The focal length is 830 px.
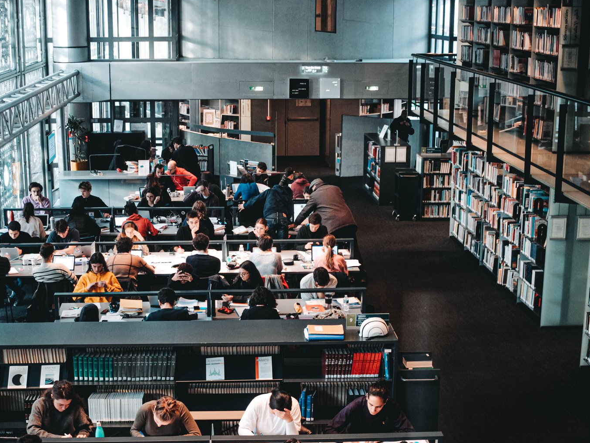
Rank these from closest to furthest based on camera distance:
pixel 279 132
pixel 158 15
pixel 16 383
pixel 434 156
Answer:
1. pixel 16 383
2. pixel 434 156
3. pixel 158 15
4. pixel 279 132

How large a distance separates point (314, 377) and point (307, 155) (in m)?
16.3

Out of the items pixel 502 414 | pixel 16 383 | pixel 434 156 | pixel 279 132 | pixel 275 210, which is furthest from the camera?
pixel 279 132

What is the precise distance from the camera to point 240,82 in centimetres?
1804

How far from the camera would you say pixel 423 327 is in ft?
33.9

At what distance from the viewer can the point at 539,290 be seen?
34.9 ft

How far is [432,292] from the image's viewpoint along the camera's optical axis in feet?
38.5

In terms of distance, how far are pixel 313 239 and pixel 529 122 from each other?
3025 mm

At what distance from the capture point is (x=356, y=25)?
19.9 meters

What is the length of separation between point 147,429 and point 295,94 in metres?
13.2

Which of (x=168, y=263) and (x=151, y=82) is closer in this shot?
(x=168, y=263)

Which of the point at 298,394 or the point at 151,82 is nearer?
the point at 298,394

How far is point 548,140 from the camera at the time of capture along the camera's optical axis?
877 centimetres

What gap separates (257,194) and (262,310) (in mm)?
6179

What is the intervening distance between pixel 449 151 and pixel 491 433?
8.11 metres

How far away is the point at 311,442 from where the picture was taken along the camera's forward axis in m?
5.85

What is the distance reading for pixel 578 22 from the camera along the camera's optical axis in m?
11.1

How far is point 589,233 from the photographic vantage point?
10.1m

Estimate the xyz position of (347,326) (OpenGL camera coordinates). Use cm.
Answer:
(44, -88, -696)

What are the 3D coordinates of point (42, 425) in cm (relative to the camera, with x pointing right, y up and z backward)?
(-184, -149, -591)

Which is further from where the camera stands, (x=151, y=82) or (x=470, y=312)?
(x=151, y=82)

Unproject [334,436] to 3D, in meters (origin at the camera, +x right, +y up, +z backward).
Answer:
(0.26, -1.40, -5.40)

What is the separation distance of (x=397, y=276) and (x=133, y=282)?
463 cm
